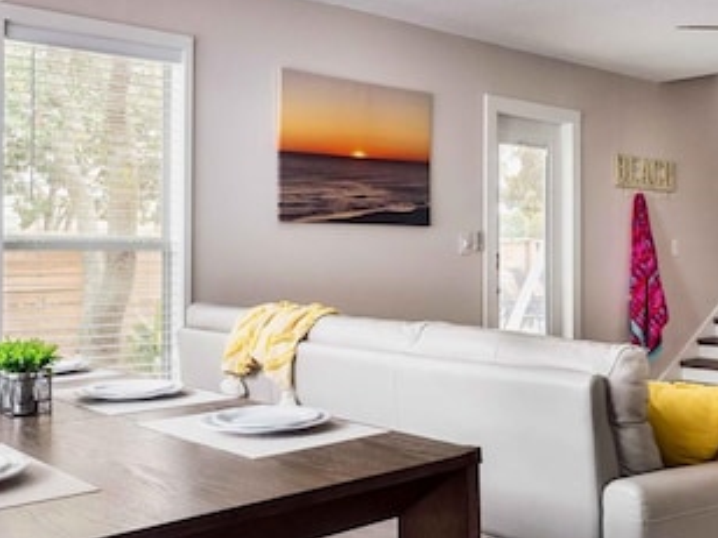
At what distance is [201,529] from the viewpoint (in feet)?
3.94

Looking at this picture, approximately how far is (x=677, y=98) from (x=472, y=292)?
8.46 ft

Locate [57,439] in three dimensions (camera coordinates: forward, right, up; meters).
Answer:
(1.72, -0.55, -0.31)

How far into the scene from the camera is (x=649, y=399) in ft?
7.40

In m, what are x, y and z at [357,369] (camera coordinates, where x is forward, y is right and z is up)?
(2.75, 0.00, -0.30)

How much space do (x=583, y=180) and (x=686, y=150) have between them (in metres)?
1.31

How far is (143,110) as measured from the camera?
4.09m

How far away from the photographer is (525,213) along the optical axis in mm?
5677

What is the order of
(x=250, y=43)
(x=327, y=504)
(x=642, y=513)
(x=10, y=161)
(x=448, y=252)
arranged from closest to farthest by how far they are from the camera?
1. (x=327, y=504)
2. (x=642, y=513)
3. (x=10, y=161)
4. (x=250, y=43)
5. (x=448, y=252)

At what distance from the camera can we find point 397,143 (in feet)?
16.0

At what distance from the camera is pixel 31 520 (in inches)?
46.8

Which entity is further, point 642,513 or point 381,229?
point 381,229

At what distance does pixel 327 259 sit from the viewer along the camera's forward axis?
4.64 metres

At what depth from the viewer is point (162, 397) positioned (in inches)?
83.6

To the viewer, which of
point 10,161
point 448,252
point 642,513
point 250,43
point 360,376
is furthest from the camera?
point 448,252

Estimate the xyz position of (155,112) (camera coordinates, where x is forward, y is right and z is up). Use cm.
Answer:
(413, -91, 71)

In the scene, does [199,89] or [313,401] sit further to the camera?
[199,89]

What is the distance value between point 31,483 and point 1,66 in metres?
2.70

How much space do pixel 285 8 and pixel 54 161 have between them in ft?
4.62

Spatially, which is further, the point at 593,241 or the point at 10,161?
the point at 593,241

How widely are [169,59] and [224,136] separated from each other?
0.43 meters

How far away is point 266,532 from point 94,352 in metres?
2.85

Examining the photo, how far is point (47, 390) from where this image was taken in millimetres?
2005
